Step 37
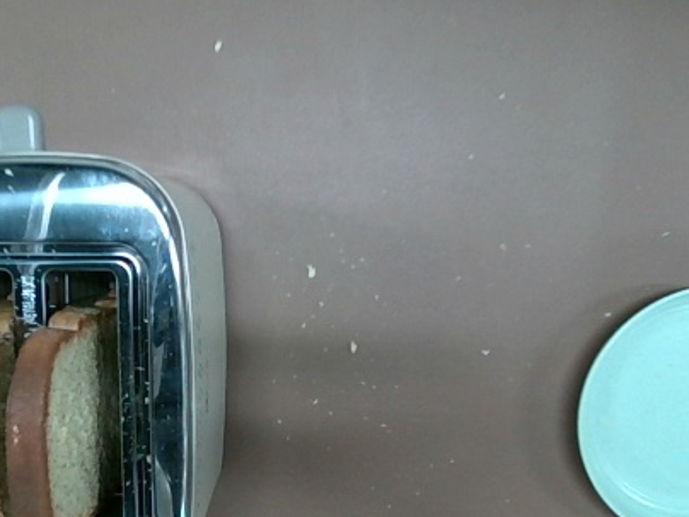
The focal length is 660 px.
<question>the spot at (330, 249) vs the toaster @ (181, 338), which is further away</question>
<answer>the spot at (330, 249)</answer>
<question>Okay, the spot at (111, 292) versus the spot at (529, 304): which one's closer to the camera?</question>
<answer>the spot at (111, 292)</answer>
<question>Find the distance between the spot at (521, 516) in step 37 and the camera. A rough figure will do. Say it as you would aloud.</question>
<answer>fifty-two centimetres</answer>
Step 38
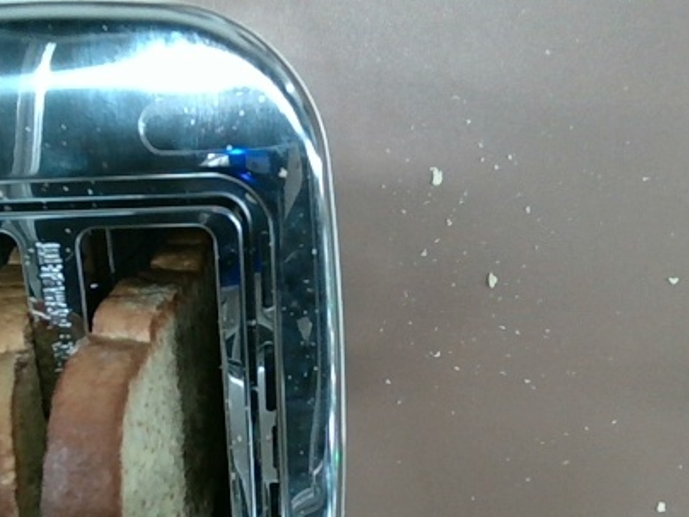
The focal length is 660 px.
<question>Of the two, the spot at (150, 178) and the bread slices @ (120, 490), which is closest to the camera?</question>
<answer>the bread slices @ (120, 490)</answer>
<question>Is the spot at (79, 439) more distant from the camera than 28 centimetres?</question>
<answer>no</answer>
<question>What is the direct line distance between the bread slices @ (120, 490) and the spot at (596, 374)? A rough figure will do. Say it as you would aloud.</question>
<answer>thirty-two centimetres</answer>
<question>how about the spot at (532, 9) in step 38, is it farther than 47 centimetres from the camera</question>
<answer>no</answer>
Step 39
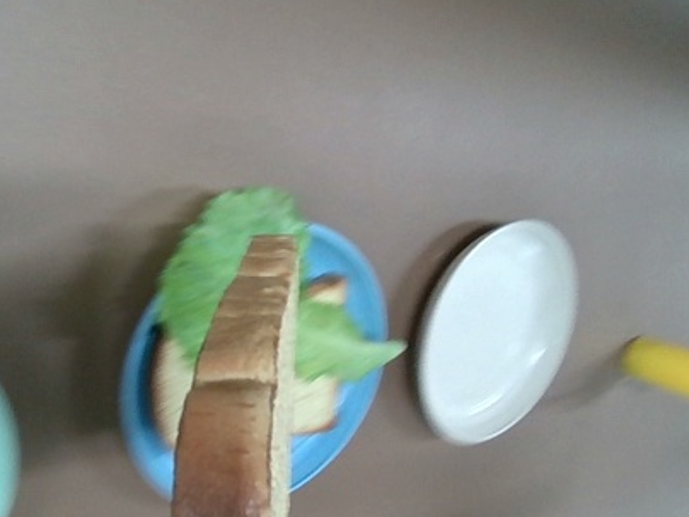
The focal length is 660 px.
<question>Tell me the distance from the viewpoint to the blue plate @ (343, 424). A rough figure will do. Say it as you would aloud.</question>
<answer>forty-nine centimetres</answer>
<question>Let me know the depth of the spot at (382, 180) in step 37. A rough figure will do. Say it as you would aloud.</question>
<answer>fifty centimetres</answer>
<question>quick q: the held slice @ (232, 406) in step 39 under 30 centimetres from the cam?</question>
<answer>yes</answer>
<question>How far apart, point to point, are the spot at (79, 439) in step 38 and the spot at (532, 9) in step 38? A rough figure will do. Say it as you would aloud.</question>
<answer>thirty centimetres</answer>
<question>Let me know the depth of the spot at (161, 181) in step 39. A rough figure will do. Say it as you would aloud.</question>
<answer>thirty-eight centimetres</answer>
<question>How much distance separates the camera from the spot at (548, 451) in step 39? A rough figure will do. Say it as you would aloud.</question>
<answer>seventy centimetres</answer>
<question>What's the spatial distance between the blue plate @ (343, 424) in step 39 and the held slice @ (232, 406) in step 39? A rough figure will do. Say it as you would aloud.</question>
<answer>thirty-seven centimetres</answer>
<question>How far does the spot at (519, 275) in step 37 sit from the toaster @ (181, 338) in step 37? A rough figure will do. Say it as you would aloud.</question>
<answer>twenty-nine centimetres</answer>
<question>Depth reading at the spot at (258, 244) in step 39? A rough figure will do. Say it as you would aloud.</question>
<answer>twenty centimetres</answer>
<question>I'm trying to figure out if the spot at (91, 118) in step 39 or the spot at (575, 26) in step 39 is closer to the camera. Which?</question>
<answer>the spot at (91, 118) in step 39</answer>
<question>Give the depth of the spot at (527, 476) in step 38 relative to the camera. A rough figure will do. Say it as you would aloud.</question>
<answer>forty-one centimetres</answer>
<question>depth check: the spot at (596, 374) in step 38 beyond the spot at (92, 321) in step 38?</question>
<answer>yes</answer>
